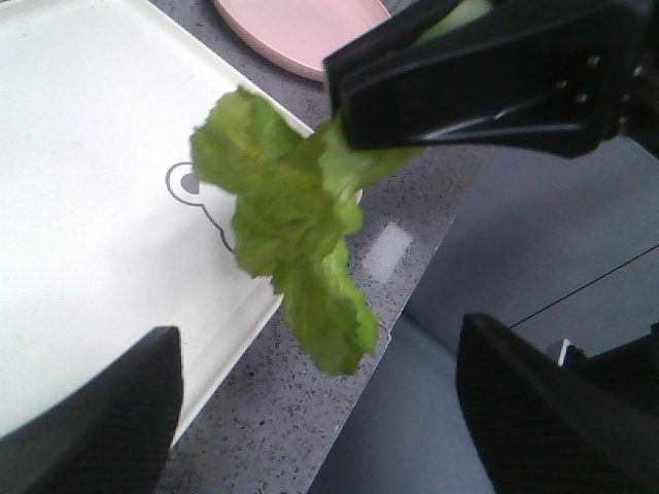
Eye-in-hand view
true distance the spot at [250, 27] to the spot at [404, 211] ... 20.7 centimetres
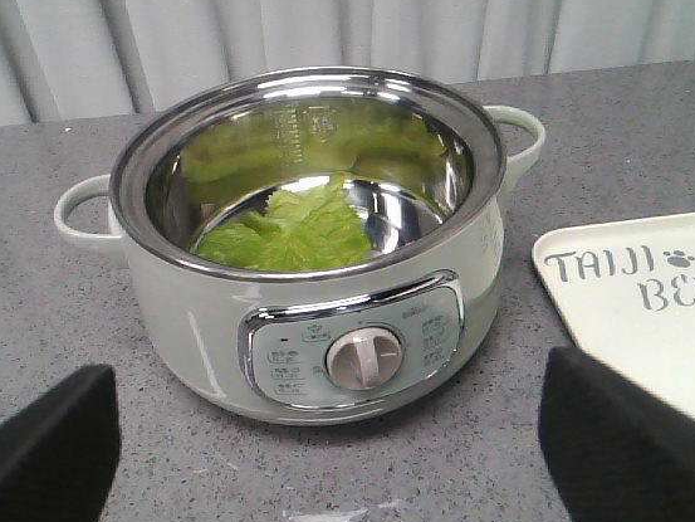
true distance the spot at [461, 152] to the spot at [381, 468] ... 20.0 centimetres
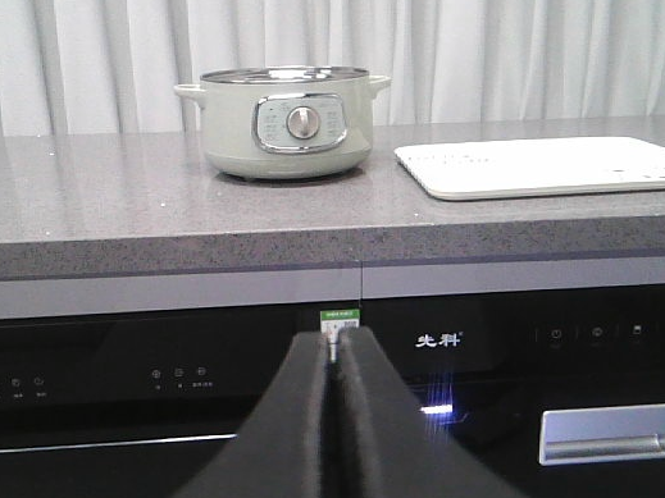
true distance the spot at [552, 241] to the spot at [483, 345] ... 14.3 centimetres
